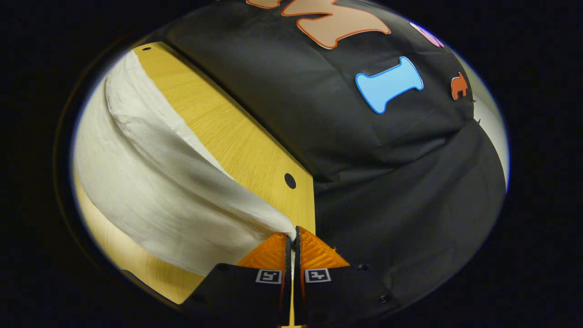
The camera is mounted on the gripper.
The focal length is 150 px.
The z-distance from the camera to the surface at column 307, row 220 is 16 inches.
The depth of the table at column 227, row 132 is 13 inches.
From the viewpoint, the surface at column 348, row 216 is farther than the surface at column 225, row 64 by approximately 14 inches.
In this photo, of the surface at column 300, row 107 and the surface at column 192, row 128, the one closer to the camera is the surface at column 192, row 128.
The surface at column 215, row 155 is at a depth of 10 inches.
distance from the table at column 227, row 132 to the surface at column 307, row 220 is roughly 14 inches
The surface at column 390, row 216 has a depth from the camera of 21 inches.
